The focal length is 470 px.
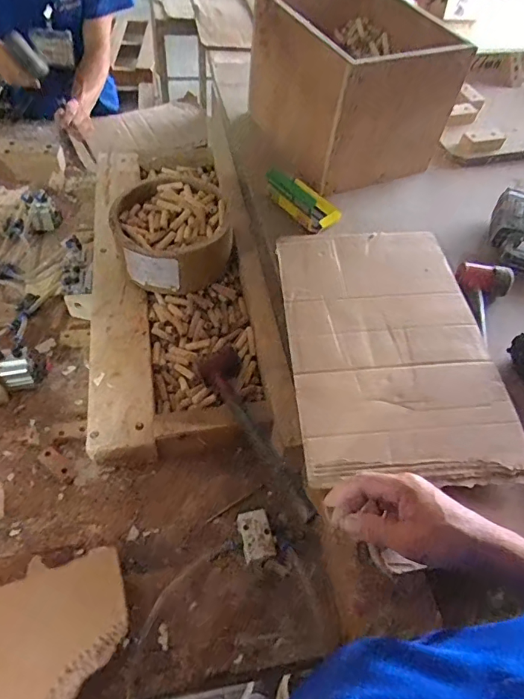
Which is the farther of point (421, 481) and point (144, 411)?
point (144, 411)

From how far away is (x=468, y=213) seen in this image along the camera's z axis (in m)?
1.033

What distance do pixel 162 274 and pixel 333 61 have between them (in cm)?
45.4

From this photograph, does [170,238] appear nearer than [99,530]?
No

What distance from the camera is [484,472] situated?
1.863 feet

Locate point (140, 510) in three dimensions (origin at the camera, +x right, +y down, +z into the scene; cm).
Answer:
(-18.2, 24.0, 70.9)

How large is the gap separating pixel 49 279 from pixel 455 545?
84.7 centimetres

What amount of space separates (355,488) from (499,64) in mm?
1107

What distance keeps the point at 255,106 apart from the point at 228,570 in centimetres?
94.6

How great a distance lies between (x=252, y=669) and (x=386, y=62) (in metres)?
0.885

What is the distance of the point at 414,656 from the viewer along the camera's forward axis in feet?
1.179

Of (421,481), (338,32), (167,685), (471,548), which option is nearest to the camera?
(471,548)

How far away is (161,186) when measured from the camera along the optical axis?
0.934 metres

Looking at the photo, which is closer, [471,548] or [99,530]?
[471,548]

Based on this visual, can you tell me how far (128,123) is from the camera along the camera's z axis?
4.682 feet

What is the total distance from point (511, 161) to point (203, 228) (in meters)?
0.666

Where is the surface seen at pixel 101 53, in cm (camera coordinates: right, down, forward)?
(-46.0, -84.7, 136.0)

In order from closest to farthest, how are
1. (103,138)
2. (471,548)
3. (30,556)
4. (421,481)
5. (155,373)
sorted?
(471,548) < (421,481) < (30,556) < (155,373) < (103,138)

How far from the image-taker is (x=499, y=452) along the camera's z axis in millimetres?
578

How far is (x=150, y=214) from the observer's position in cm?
90.6

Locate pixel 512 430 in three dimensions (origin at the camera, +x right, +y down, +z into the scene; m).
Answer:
(0.313, 0.101, 0.593)

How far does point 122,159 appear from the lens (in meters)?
1.200

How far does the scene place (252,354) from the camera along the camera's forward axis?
0.827 metres
